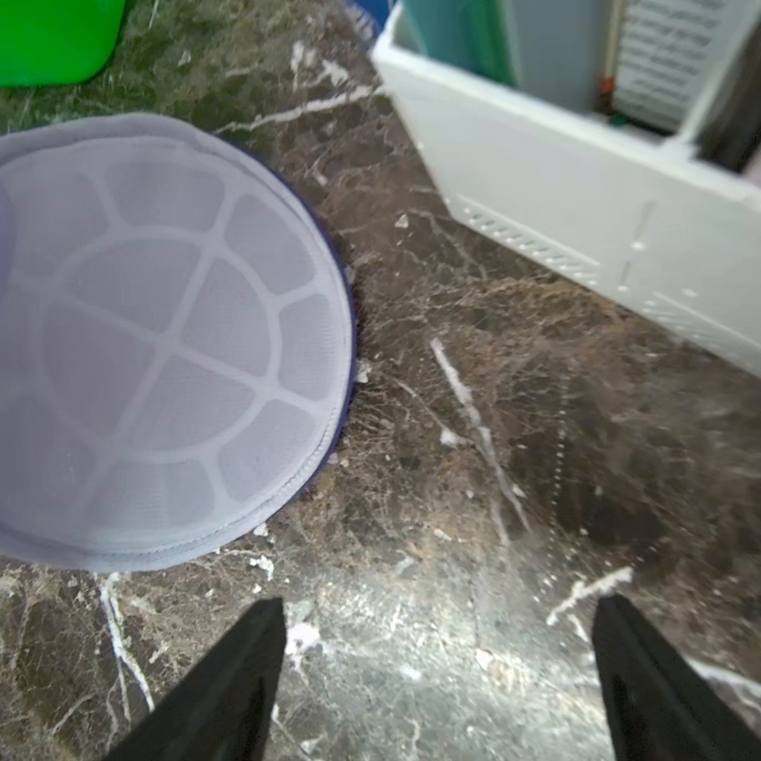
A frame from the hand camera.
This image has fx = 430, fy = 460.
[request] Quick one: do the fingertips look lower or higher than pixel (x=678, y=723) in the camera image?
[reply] In the camera image, the fingertips appear higher than pixel (x=678, y=723).
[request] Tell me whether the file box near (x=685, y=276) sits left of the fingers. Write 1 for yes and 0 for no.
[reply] 0
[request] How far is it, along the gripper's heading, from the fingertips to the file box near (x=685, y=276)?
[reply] Still 62 millimetres.
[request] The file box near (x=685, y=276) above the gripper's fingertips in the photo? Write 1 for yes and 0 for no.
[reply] 1.
